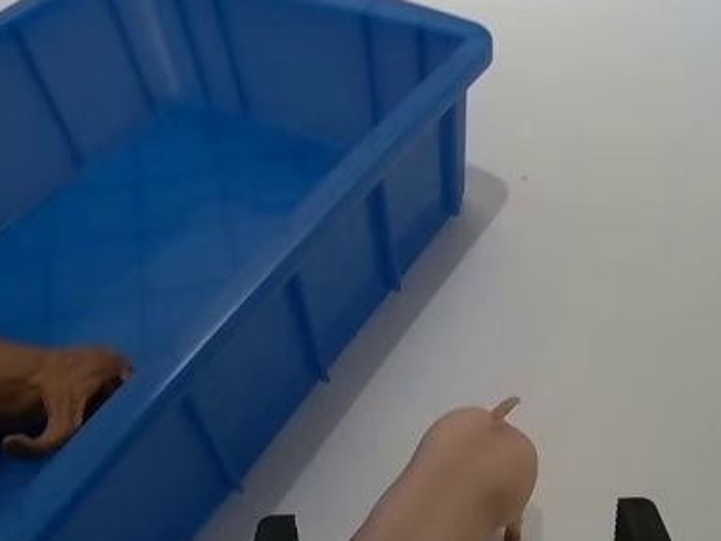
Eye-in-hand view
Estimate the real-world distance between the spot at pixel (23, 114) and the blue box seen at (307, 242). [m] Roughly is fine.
0.17 m
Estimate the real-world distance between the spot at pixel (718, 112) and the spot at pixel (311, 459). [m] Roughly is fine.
0.25 m
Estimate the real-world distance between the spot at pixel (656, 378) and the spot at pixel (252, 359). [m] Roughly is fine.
0.13 m
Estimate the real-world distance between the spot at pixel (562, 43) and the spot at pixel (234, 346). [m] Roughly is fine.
0.27 m
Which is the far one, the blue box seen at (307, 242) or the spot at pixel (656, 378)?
The spot at pixel (656, 378)
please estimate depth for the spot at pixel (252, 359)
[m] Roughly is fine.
0.21 m
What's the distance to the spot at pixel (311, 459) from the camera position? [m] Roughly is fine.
0.24 m
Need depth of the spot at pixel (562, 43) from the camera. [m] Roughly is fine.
0.39 m
